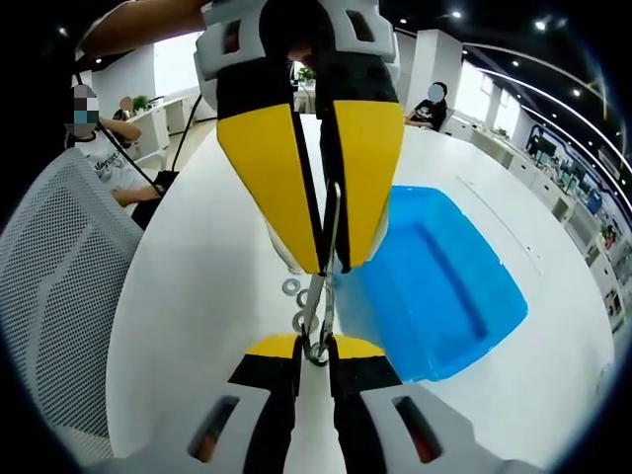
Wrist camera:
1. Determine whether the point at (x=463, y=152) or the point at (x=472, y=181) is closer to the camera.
the point at (x=472, y=181)
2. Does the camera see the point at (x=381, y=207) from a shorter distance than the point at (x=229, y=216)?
yes
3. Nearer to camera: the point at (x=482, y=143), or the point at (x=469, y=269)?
the point at (x=469, y=269)
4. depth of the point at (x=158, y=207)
228mm
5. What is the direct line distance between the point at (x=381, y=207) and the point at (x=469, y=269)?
176mm
